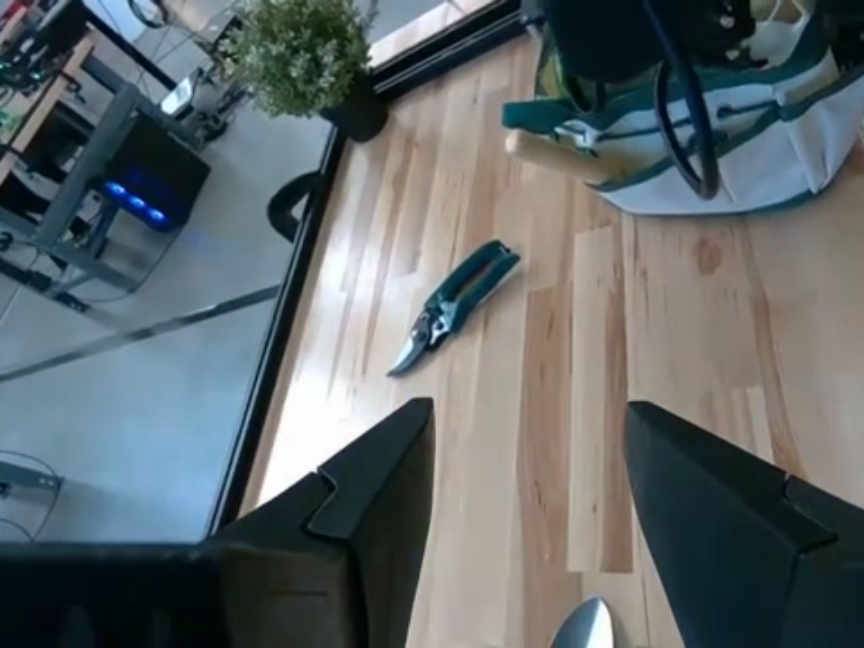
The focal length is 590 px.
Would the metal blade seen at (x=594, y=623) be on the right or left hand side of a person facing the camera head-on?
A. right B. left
B. left
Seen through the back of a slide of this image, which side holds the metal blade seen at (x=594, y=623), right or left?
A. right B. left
B. left
